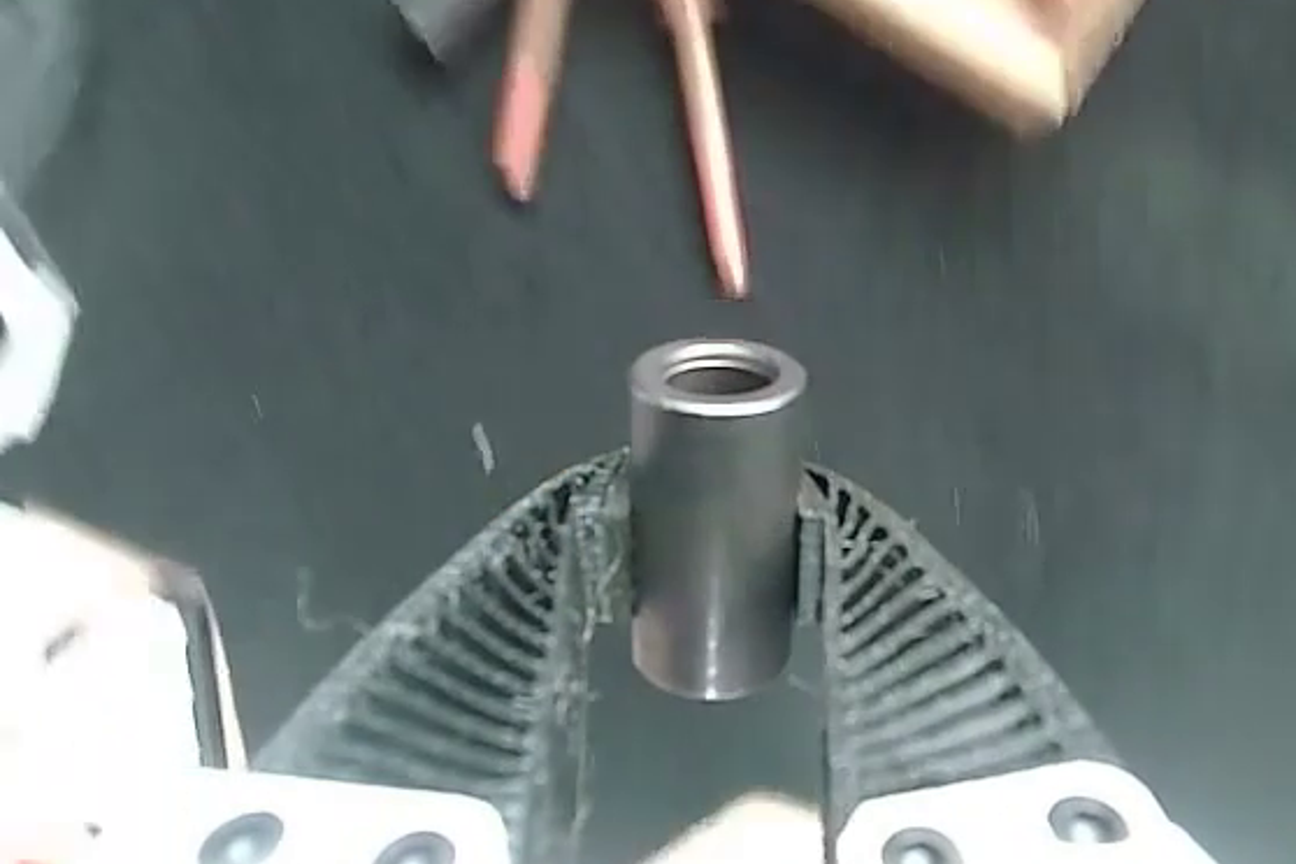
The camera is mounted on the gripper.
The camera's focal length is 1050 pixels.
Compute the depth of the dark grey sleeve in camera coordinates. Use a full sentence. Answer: From where the picture was taken, the dark grey sleeve is about 12 cm away.
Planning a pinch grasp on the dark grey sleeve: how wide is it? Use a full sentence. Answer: Edge to edge, the dark grey sleeve spans 2 cm.
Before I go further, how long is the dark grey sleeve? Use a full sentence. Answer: Judging from the image, the dark grey sleeve is about 4 cm long.
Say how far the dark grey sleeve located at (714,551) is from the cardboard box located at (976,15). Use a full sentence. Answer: In the real scene, the dark grey sleeve and the cardboard box are separated by 17 cm, point to point.
